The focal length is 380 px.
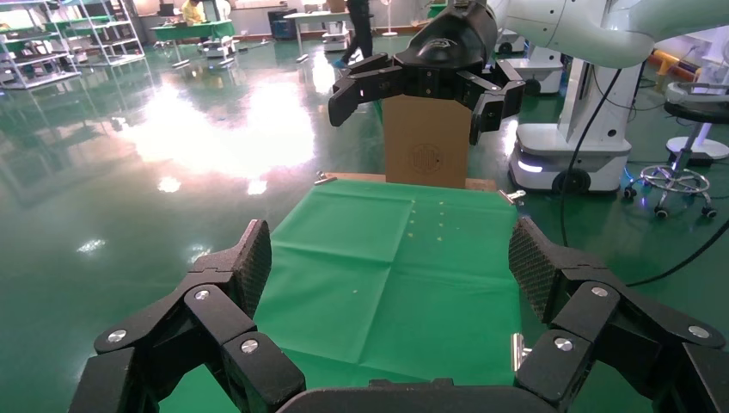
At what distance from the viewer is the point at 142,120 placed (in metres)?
3.558

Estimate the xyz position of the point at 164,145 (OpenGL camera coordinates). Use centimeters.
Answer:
(-166.4, 54.1, -308.2)

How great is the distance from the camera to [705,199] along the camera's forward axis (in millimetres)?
1955

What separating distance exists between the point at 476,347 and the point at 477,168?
6.650ft

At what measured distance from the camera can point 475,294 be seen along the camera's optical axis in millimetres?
765

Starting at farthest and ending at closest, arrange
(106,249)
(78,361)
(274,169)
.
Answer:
1. (274,169)
2. (106,249)
3. (78,361)

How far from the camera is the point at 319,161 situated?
2.818 m

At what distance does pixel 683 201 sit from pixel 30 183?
165.04 inches

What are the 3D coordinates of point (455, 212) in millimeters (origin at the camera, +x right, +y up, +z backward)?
(242, -3, -1011)

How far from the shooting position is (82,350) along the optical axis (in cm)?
151.1

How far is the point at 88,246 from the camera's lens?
2.051 m

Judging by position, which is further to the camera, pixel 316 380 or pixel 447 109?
pixel 447 109

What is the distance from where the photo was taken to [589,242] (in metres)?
1.796

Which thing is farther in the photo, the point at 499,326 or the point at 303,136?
the point at 303,136

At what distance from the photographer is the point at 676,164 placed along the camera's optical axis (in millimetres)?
2007

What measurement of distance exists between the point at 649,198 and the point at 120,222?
307.9 centimetres

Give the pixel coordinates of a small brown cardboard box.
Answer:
(426, 146)

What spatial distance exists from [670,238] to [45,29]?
276.26 inches
